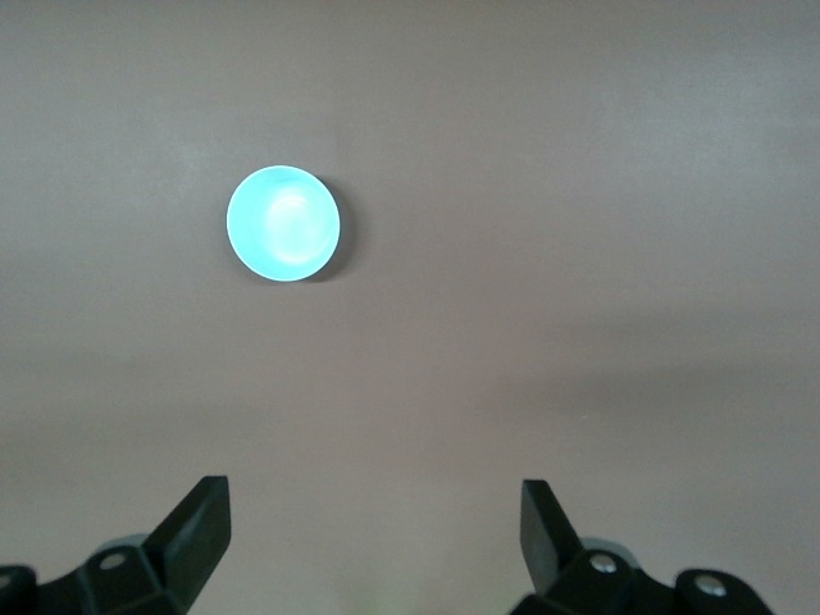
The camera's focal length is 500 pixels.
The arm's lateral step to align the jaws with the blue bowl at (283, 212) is 0.130 metres left.
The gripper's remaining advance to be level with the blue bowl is 0.408 metres.
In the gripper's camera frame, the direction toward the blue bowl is up.
